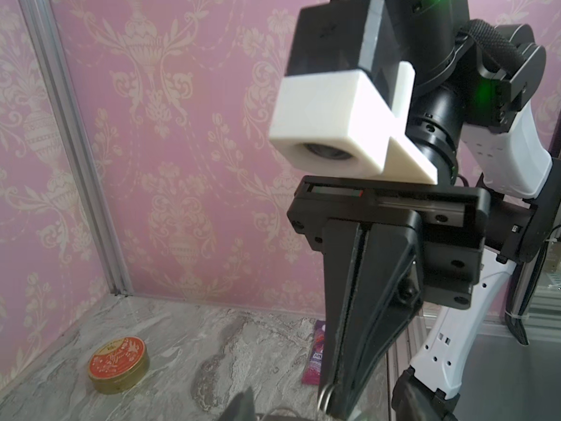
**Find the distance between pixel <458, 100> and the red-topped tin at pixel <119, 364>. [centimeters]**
69.8

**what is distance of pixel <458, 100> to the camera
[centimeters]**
20.9

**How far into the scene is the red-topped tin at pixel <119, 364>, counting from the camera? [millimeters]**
647

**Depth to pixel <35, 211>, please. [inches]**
29.1

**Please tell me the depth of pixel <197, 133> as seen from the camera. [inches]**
28.9

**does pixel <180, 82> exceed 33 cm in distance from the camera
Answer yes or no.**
yes

